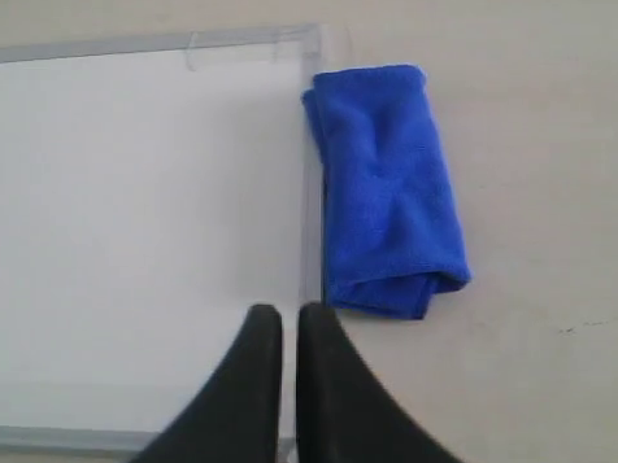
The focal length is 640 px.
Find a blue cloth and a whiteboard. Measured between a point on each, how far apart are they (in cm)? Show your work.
Blue cloth: pixel (394, 244), depth ≈ 36.1 cm
Whiteboard: pixel (96, 201), depth ≈ 45.4 cm
Difference in the image plane ≈ 19.8 cm
Depth difference = 45.4 - 36.1 = 9.3 cm
Total distance = √(difference in the image plane² + depth difference²) = √(19.8² + 9.3²) = 21.9 cm
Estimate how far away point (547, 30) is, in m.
0.443
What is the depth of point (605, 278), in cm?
36.6
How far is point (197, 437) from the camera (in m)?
0.080
